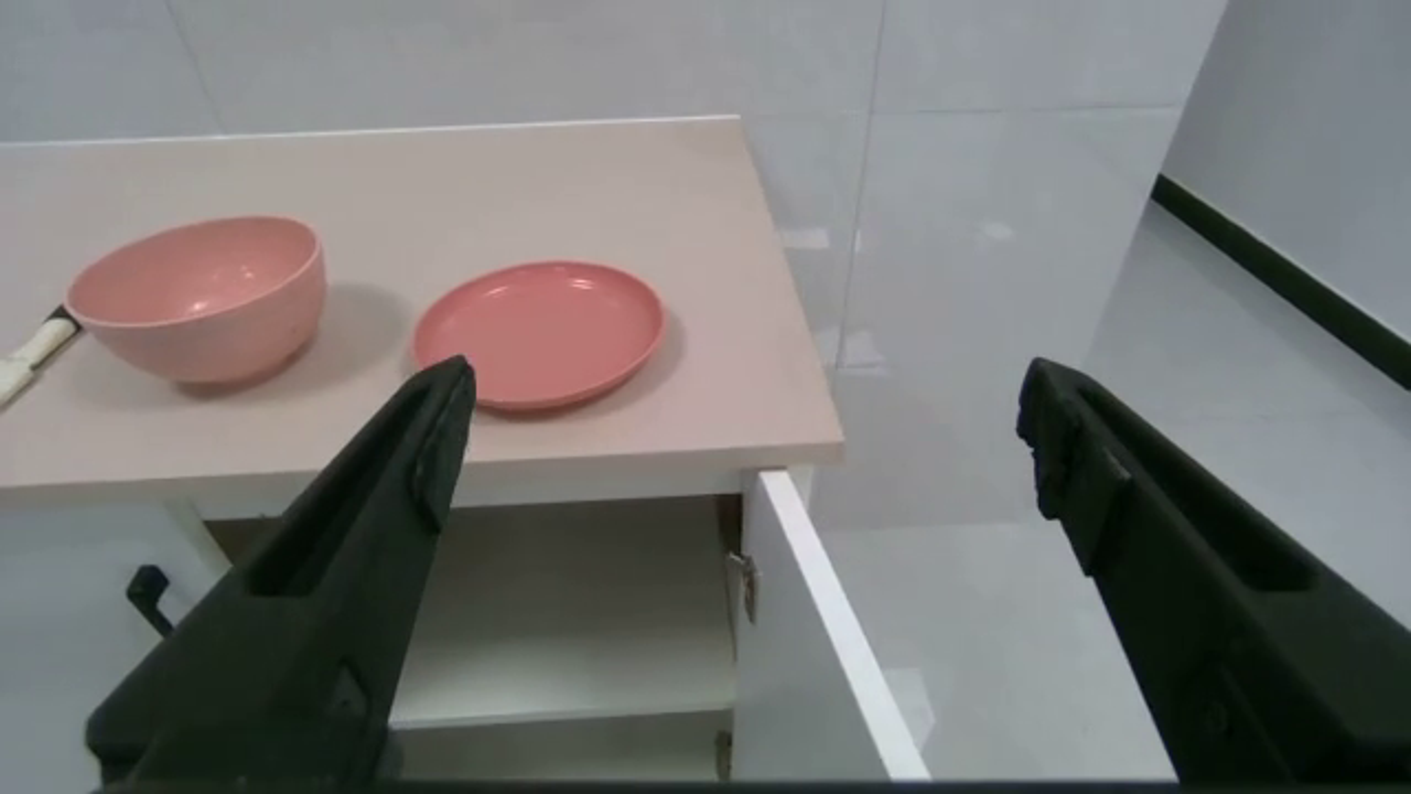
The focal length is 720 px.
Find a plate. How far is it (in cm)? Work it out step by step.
Pixel: (541, 331)
Edges: (413, 356), (666, 320)
Span in pixels = √((666 - 413)² + (356 - 320)²) = 256 px
Physical span ≈ 16.8 cm
Distance = focal length × physical span / span in pixels = 720 × 16.8 / 256 = 47.2 cm
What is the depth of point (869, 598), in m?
1.181
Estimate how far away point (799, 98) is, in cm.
87.6
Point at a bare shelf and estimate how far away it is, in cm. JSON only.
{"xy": [561, 649], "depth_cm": 70.5}
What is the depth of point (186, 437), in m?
0.430
